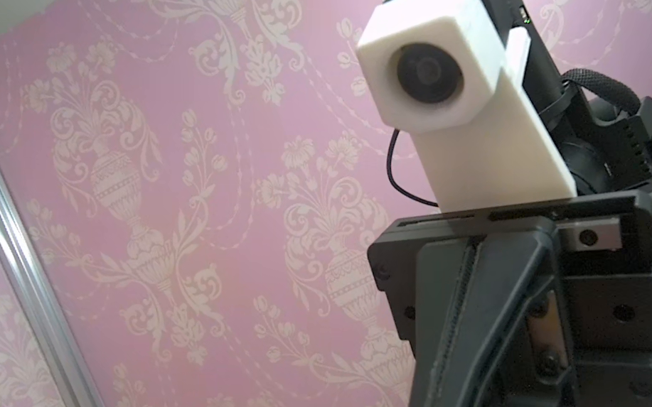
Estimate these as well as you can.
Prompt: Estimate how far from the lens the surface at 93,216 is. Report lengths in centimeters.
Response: 80.4 centimeters

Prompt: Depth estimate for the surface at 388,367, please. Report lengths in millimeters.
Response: 685 millimeters

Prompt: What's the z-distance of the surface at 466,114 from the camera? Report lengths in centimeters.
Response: 14.0 centimeters

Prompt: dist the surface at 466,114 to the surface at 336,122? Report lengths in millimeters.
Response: 557 millimeters

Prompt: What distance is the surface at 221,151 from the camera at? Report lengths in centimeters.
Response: 74.2 centimeters

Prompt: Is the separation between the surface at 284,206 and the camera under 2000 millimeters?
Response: yes

